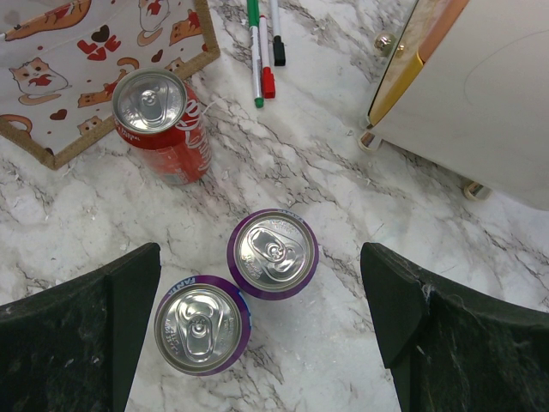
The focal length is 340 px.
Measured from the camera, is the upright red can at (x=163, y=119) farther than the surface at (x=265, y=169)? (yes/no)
no
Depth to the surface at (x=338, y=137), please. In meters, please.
0.372 meters
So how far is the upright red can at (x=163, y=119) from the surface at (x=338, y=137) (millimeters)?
198 millimeters
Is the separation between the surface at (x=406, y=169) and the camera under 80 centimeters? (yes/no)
yes
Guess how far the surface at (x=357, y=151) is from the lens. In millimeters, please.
370 millimeters
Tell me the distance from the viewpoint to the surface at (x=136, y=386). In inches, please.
12.0 inches
